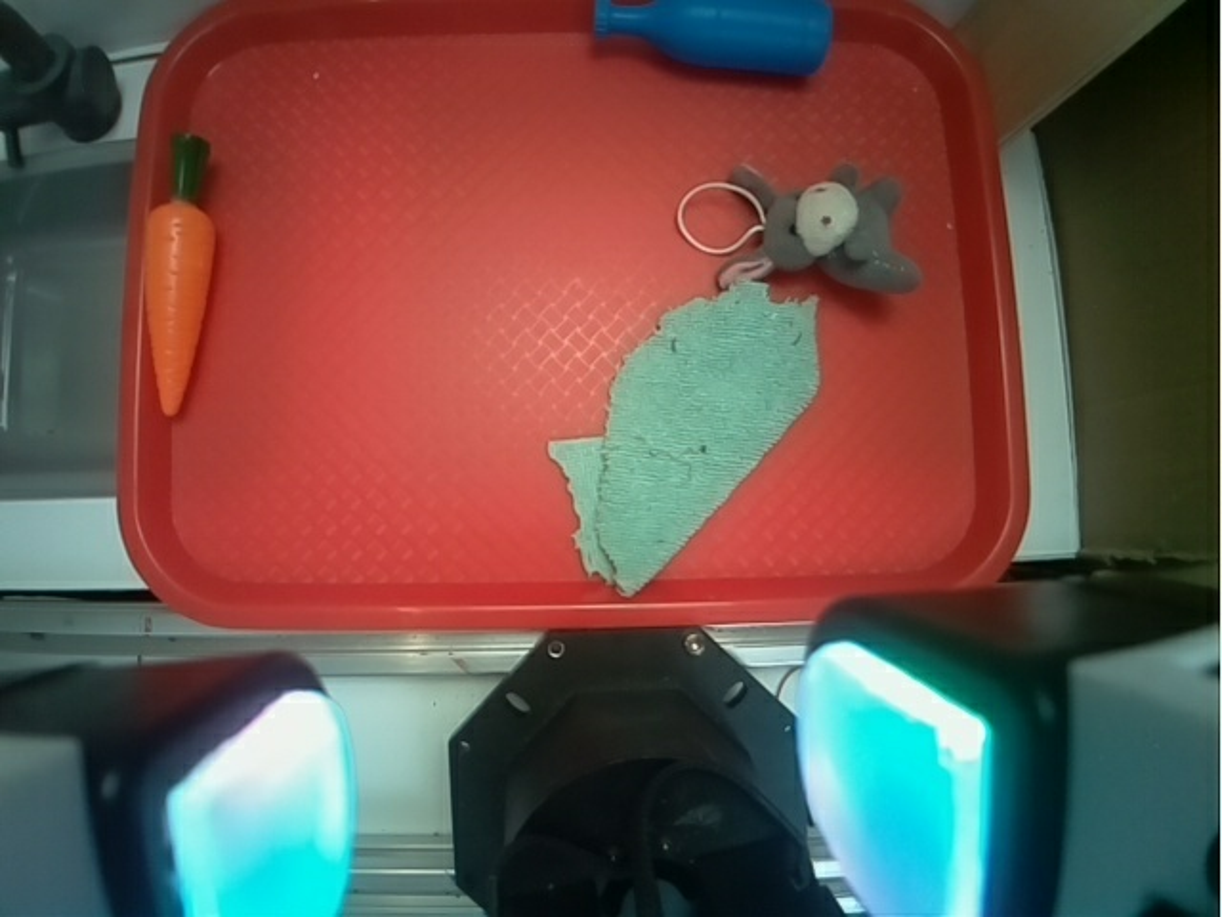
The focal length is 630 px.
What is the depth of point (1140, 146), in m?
0.254
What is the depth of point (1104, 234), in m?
0.280
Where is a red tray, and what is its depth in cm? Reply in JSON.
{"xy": [384, 535], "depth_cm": 29.1}
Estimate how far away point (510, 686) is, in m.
0.272
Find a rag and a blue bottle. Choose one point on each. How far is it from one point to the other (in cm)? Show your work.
Rag: pixel (695, 419), depth ≈ 29.1 cm
Blue bottle: pixel (716, 33), depth ≈ 28.2 cm
Offset in the image plane ≈ 18.0 cm
Depth offset = 29.1 − 28.2 = 0.9 cm
Total distance = √(offset in the image plane² + depth offset²) = √(18.0² + 0.9²) = 18.0 cm
